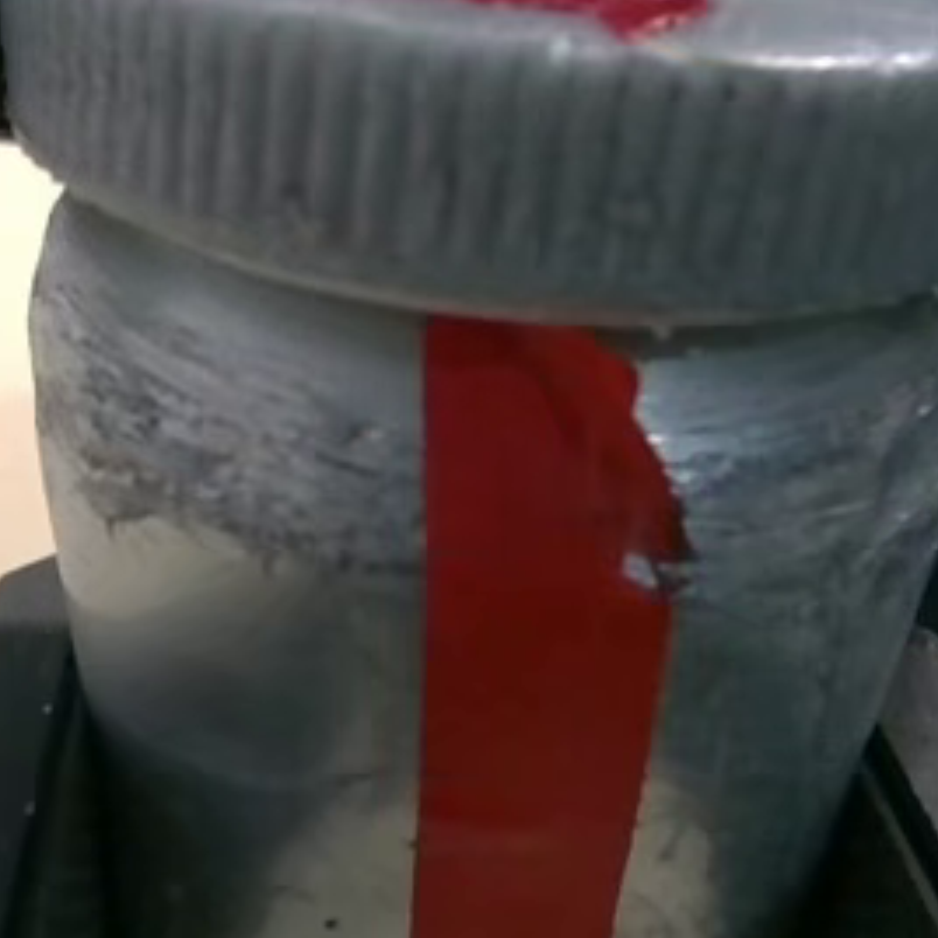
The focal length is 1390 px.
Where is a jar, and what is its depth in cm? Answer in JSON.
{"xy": [491, 810], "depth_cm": 6.0}
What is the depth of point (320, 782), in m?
0.061
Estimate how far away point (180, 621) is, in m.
0.061
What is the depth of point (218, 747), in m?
0.063
